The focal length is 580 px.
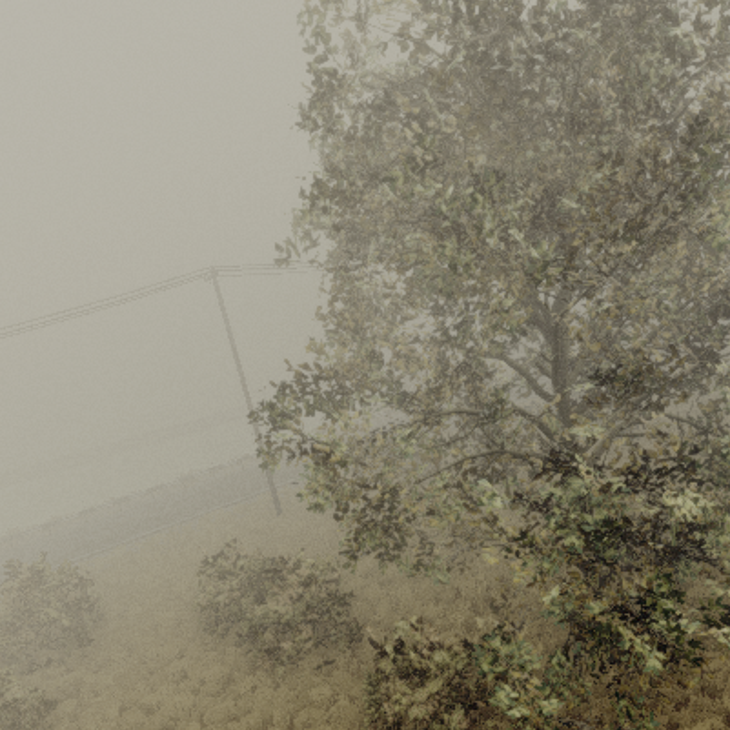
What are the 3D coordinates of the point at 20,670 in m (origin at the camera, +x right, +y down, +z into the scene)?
(-11.43, 10.33, 19.40)

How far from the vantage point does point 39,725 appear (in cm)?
1584

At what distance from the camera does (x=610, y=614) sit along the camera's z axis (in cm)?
797

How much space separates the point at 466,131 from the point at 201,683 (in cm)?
1568

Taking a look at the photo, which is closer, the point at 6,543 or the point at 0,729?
the point at 0,729

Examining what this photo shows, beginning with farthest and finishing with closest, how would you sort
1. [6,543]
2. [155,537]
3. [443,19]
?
[6,543]
[155,537]
[443,19]

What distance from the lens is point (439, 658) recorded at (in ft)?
34.5

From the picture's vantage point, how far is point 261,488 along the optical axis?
3426 cm

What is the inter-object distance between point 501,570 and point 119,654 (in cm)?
1235

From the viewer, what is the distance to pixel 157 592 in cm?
2357

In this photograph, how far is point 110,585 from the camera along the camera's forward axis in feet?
81.1

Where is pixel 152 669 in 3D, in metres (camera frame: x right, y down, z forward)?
(-6.42, 9.32, 17.35)

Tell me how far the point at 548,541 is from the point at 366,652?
27.5 feet

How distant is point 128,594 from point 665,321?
21264 mm

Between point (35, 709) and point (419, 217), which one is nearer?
point (419, 217)

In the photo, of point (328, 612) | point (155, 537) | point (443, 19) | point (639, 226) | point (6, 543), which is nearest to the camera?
point (639, 226)

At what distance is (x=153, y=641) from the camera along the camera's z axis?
1845cm

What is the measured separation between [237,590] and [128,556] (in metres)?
13.3

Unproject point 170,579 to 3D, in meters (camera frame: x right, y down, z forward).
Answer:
(-7.73, 8.73, 23.20)

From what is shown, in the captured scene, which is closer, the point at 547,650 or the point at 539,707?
the point at 539,707
